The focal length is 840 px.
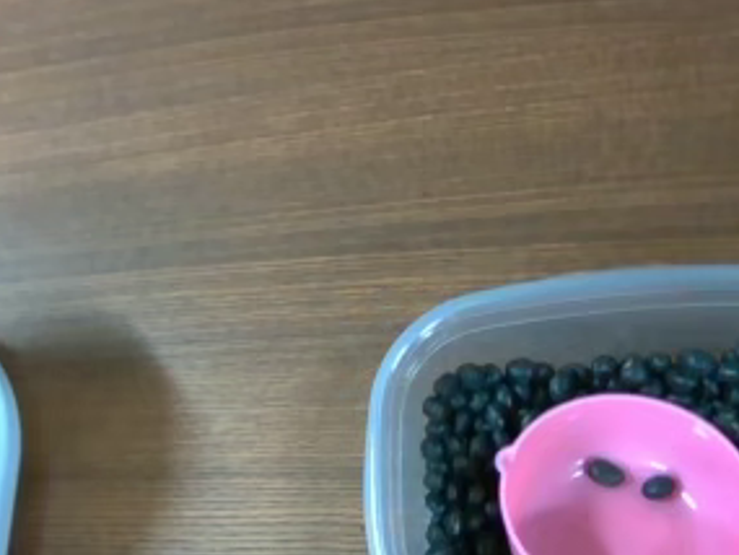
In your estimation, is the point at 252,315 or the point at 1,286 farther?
the point at 1,286

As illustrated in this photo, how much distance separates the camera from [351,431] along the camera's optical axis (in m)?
0.342

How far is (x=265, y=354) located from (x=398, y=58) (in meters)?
0.159

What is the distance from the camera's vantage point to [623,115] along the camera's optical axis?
0.375 m

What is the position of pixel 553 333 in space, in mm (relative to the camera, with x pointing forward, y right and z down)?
(282, 61, 19)

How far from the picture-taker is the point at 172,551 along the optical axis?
0.337 metres

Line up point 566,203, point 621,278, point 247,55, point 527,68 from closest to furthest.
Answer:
point 621,278 → point 566,203 → point 527,68 → point 247,55

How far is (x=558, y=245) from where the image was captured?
35.6 cm

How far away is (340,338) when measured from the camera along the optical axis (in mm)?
361

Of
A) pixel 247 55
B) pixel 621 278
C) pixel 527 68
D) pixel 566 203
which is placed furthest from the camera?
pixel 247 55

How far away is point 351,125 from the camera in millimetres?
406

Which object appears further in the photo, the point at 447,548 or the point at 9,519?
the point at 9,519

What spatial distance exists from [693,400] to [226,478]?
184 millimetres

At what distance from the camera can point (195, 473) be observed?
0.349 m

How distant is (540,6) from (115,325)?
0.250 metres

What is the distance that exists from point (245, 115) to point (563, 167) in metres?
0.159

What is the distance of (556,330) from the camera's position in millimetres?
281

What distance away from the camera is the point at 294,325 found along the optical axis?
14.51 inches

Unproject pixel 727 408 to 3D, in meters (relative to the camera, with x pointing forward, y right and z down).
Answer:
(0.282, 0.118, 0.044)

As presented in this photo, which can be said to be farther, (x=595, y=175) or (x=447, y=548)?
(x=595, y=175)

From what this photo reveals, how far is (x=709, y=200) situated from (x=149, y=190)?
0.842 feet

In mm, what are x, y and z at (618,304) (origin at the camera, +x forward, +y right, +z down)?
(268, 78, 9)

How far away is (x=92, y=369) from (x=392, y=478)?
0.183 meters
